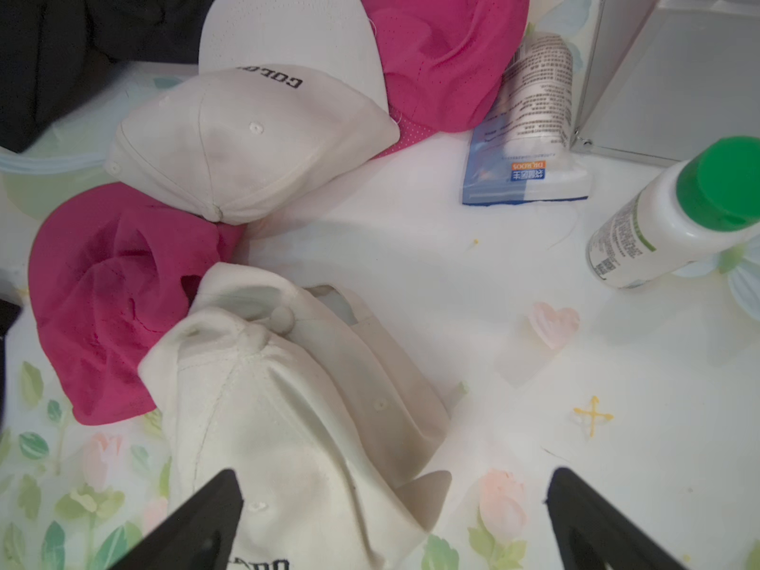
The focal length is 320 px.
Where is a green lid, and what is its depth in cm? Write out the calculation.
Location: (736, 185)
Endpoints: (714, 143), (755, 222)
Size in pixels = sqrt((755 - 714)^2 + (222 - 143)^2) = 89 px
Real size ≈ 3.9 cm
Distance = focal length * real size / size in pixels = 320 * 3.9 / 89 = 14.0 cm
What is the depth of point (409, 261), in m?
0.272
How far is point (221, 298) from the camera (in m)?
0.212
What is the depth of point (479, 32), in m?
0.228
